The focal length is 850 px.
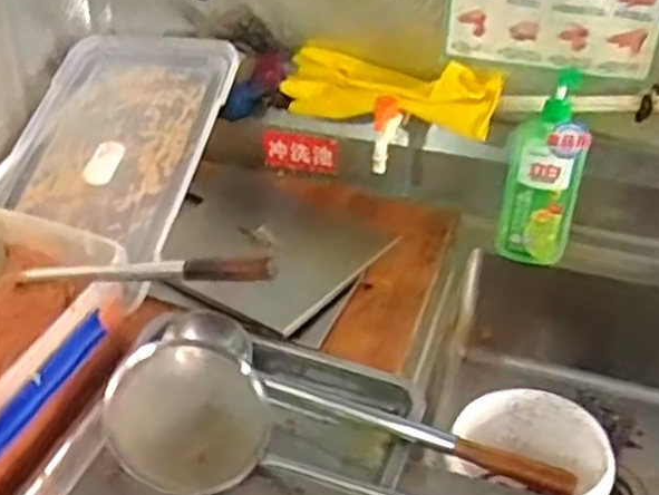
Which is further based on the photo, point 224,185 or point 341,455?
point 224,185

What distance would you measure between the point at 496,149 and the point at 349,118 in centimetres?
19.7

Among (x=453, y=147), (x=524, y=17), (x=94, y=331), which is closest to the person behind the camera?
(x=94, y=331)

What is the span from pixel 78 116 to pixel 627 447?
0.88 m

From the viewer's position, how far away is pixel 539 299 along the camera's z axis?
118.0 centimetres

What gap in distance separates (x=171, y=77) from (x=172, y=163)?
0.13 metres

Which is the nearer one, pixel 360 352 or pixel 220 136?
pixel 360 352

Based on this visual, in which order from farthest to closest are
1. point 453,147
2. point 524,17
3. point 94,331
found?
point 453,147 → point 524,17 → point 94,331

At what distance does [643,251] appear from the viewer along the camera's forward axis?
1.14 m

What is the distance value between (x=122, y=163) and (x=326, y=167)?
30.7cm

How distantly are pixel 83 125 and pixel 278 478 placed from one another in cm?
58.9

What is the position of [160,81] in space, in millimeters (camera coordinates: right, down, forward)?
(-230, -222, 1162)

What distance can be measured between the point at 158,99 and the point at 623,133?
1.944 ft

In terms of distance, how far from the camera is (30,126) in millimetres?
1218

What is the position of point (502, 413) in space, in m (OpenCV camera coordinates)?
(0.214, 0.206, 1.051)

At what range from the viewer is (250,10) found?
1.16 meters

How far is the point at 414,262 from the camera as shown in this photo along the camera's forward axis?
111.4 cm

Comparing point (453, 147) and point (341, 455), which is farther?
point (453, 147)

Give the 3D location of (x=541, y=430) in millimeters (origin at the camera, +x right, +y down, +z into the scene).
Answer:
(261, 227, 1045)

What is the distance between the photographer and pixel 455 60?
1109mm

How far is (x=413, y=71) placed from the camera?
113.4 cm

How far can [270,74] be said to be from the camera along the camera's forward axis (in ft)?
3.83

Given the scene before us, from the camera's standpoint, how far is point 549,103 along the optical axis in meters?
1.02
